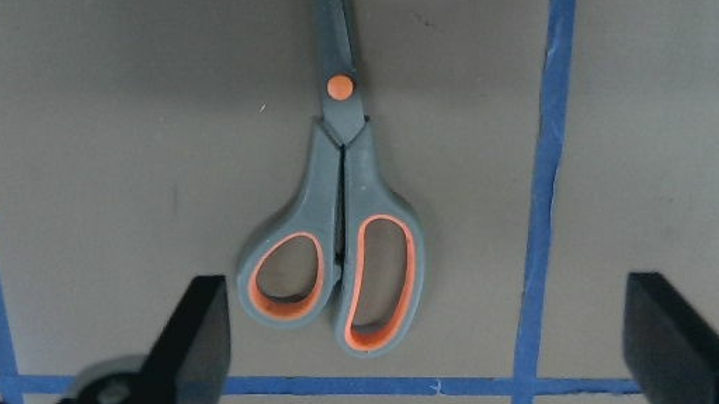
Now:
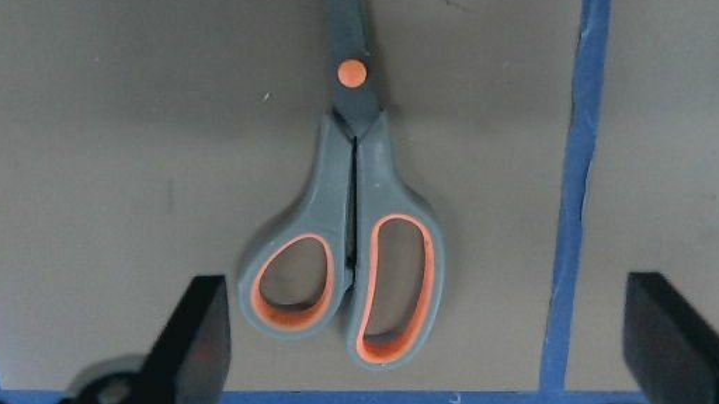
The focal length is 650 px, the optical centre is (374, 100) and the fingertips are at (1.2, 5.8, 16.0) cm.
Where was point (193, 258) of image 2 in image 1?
[195, 254]
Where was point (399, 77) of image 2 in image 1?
[382, 89]
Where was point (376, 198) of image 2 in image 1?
[362, 200]
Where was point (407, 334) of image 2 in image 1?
[391, 324]
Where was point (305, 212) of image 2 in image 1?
[297, 213]
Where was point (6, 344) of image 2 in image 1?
[24, 333]
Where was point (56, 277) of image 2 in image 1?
[70, 271]
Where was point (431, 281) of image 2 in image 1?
[413, 275]
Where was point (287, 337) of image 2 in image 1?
[281, 326]
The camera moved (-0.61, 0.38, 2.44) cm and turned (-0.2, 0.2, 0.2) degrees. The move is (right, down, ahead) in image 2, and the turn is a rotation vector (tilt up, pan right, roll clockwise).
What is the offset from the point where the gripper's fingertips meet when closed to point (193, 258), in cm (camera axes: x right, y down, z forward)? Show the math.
In image 1: (195, 254)
Lens distortion: small
Without the rotation = (195, 254) rotated by (0.2, -0.2, -0.2) degrees = (193, 252)
Disparity in y = 252 - 258 = -6 px, too small to triangulate
Estimated depth: about 25.3 cm
Right of the camera = (x - centre x) * depth / focal length = (193 - 374) * 25.3 / 650 = -7.0 cm
Down from the camera = (y - centre y) * depth / focal length = (258 - 100) * 25.3 / 650 = 6.1 cm
From the fingertips = (right, down, depth) - fingertips = (-7.0, 6.1, 25.3) - (1.2, 5.8, 16.0) = (-8.2, 0.3, 9.3) cm
Between the fingers? no
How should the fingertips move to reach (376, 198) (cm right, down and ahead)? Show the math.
In image 1: (362, 200)
Lens distortion: small
Without the rotation = (362, 200) rotated by (0.2, -0.2, -0.2) degrees = (360, 198)
Disparity in x = 360 - 376 = -16 px
Pixels from centre = 360 - 374 = -14 px
Depth = (focal length * move right - pixels from centre * move ahead) / disparity = (650 * (-0.61) - (-14) * 2.44) / (-16) = (-396.5 - (-34.16)) / (-16) = -362.34 / (-16) = 22.6 cm
Right of the camera = (x - centre x) * depth / focal length = (376 - 374) * 22.6 / 650 = 0.1 cm
Down from the camera = (y - centre y) * depth / focal length = (198 - 100) * 22.6 / 650 = 3.4 cm
From the fingertips = (right, down, depth) - fingertips = (0.1, 3.4, 22.6) - (1.2, 5.8, 16.0) = (-1.1, -2.4, 6.6) cm
Between the fingers? no
